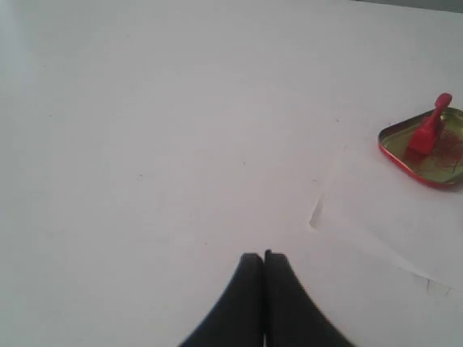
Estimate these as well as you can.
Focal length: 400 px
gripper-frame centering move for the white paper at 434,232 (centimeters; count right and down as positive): [13.7, 8.0]
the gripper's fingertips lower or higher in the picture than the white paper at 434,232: lower
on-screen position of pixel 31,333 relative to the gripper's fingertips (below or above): below
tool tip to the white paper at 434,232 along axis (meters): 0.179
